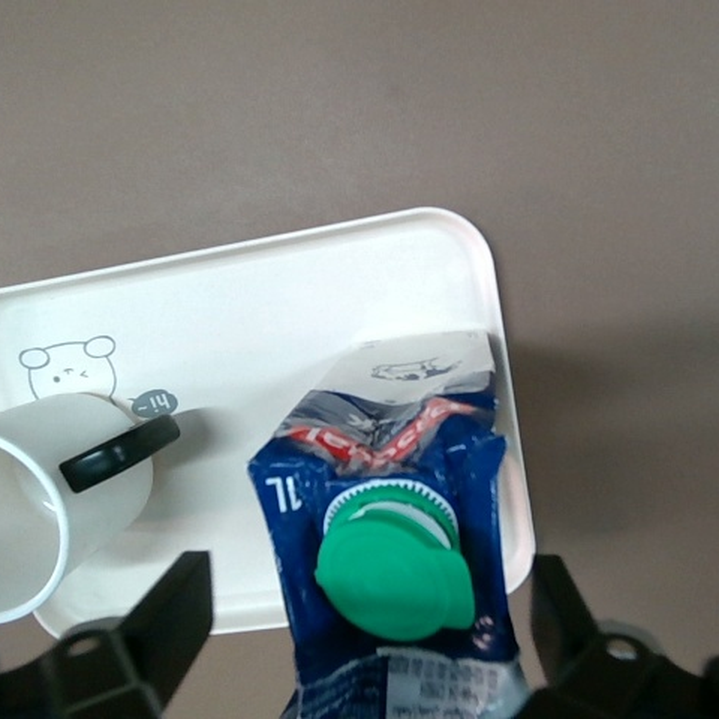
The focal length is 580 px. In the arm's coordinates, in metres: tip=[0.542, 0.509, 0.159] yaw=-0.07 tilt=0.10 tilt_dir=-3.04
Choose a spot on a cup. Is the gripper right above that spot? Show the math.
Cup: pixel (27, 505)
Going straight down, the gripper lands at: (377, 572)
Gap right in the image ≈ -0.222 m
Gap up in the image ≈ -0.039 m (measured parallel to the ground, though from here the point appears above the landing spot)
Image right, in the arm's axes = (cos(yaw), sin(yaw)) = (cos(-0.07), sin(-0.07)) = (0.998, -0.070)
Image up, in the arm's axes = (-sin(yaw), cos(yaw)) = (0.070, 0.998)
Move = gap right × image right + gap up × image up = -0.222 × (0.998, -0.070) + (-0.039) × (0.070, 0.998) = (-0.224, -0.023) m
New position = tip + move = (0.542, 0.509) + (-0.224, -0.023) = (0.318, 0.486) m
Length of the move = √((-0.224)² + (-0.023)²) = 0.225 m
Lined up (within 0.02 m)? 0.225 ≥ 0.02, so no
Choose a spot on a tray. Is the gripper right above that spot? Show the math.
Tray: pixel (217, 336)
Going straight down, the gripper lands at: (377, 572)
Gap right in the image ≈ -0.110 m
Gap up in the image ≈ 0.054 m
Image right, in the arm's axes = (cos(yaw), sin(yaw)) = (cos(-0.07), sin(-0.07)) = (0.998, -0.070)
Image up, in the arm's axes = (-sin(yaw), cos(yaw)) = (0.070, 0.998)
Move = gap right × image right + gap up × image up = -0.110 × (0.998, -0.070) + 0.054 × (0.070, 0.998) = (-0.106, 0.062) m
New position = tip + move = (0.542, 0.509) + (-0.106, 0.062) = (0.436, 0.571) m
Length of the move = √((-0.106)² + 0.062²) = 0.123 m
Lined up (within 0.02 m)? 0.123 ≥ 0.02, so no
